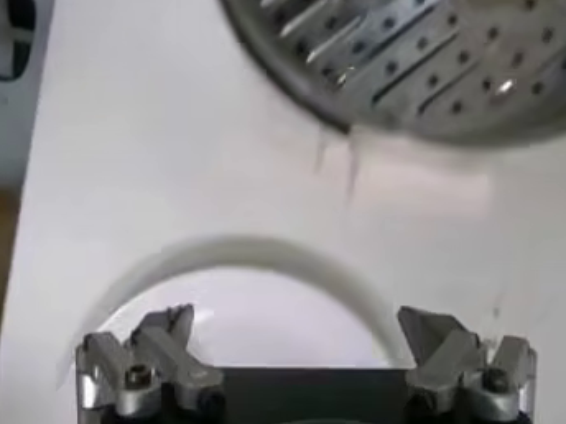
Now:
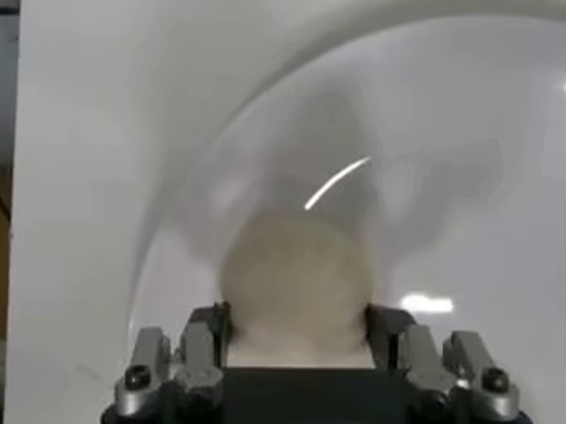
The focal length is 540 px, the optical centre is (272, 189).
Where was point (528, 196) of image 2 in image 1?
[276, 353]
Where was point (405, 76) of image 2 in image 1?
[217, 288]
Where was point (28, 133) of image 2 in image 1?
[16, 279]
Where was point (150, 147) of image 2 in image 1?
[83, 296]
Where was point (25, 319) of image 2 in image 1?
[1, 380]
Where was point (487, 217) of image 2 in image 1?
[254, 361]
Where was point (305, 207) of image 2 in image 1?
hidden
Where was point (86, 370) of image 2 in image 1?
[32, 412]
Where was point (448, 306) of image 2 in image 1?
hidden
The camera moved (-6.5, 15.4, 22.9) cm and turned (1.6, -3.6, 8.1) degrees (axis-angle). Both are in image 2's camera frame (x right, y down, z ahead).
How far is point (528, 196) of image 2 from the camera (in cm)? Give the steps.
In image 1: (276, 353)
Lens distortion: small
Without the rotation = (276, 353) rotated by (-1.6, 3.6, -8.1) degrees = (335, 366)
Parallax in x = 335 - 528 = -193 px
Pixels from centre = 335 - 272 = 63 px
Depth = (focal length * move right - pixels from centre * move ahead) / parallax = (540 * (-6.5) - 63 * 22.9) / (-193) = (-3510 - 1442.7) / (-193) = -4952.7 / (-193) = 25.7 cm
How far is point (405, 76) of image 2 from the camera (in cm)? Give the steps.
In image 1: (217, 288)
Lens distortion: small
Without the rotation = (217, 288) rotated by (-1.6, 3.6, -8.1) degrees = (266, 308)
Parallax in y = 308 - 76 = 232 px
Pixels from centre = 308 - 189 = 119 px
Depth = (focal length * move down - pixels from centre * move ahead) / parallax = (540 * 15.4 - 119 * 22.9) / 232 = (8316 - 2725.1) / 232 = 5590.9 / 232 = 24.1 cm
